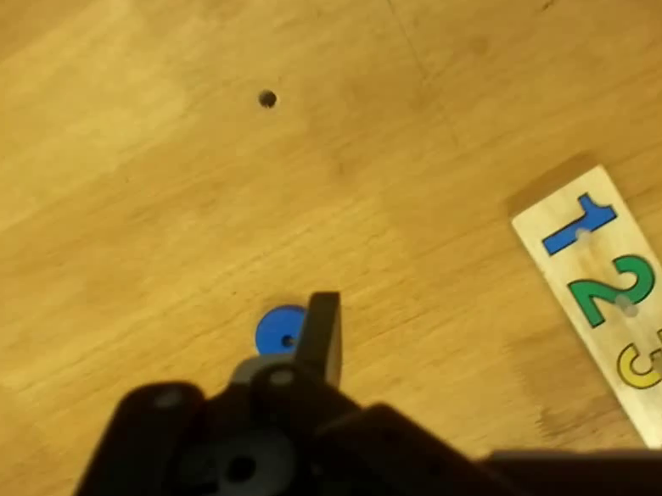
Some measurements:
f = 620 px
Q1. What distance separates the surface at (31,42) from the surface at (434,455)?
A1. roughly 34.8 centimetres

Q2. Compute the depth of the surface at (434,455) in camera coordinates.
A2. roughly 8.5 centimetres

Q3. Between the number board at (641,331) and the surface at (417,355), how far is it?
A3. roughly 11.9 centimetres

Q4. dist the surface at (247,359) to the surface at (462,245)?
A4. roughly 13.7 centimetres

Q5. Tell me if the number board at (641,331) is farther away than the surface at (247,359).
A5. no

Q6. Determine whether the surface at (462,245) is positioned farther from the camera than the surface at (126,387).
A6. no

